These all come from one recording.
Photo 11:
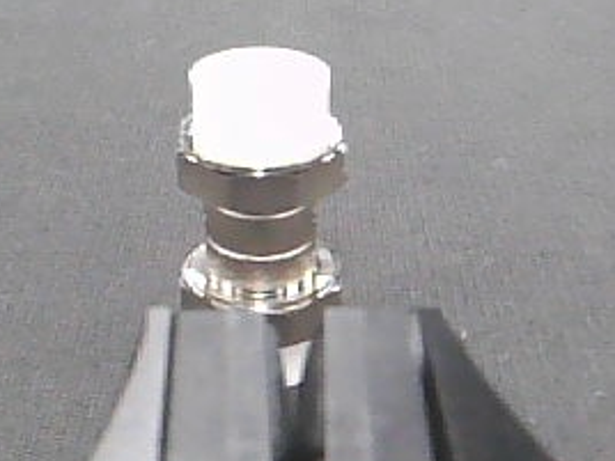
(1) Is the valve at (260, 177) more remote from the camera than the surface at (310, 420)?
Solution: yes
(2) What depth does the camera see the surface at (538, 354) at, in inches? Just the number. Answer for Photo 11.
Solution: 14.5
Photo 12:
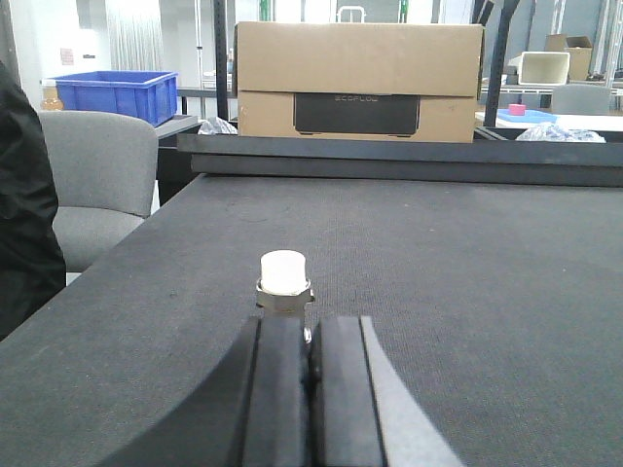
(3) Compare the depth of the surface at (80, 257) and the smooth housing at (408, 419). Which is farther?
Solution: surface at (80, 257)
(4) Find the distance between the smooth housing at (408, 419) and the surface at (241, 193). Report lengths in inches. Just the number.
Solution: 30.2
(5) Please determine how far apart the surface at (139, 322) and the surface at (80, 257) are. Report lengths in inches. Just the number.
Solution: 31.9
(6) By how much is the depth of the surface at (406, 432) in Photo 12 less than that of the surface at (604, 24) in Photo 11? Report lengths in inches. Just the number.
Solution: 22.1
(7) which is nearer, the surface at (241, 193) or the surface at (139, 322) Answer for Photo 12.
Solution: surface at (139, 322)
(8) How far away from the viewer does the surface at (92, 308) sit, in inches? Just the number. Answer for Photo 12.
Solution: 17.8
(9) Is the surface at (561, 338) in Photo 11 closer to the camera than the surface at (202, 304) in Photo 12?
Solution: yes
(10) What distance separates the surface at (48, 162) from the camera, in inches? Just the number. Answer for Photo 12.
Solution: 27.8
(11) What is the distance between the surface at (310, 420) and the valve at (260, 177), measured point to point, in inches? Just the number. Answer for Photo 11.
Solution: 8.1
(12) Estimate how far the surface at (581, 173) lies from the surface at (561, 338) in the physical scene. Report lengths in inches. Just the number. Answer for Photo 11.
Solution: 4.8
